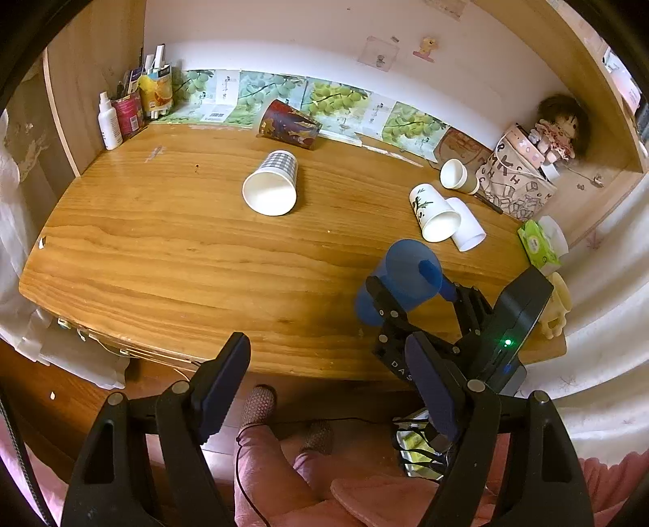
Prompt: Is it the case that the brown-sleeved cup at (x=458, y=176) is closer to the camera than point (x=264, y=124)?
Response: no

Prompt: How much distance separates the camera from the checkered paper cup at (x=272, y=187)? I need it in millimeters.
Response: roughly 302 mm

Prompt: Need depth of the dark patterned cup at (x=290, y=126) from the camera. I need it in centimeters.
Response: roughly 38.3 cm

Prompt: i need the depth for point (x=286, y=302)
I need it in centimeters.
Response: roughly 28.0 cm

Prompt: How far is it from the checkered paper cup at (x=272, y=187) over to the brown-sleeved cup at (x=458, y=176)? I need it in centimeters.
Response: roughly 40.8 cm

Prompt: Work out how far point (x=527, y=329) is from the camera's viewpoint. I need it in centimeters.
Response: roughly 10.1 cm

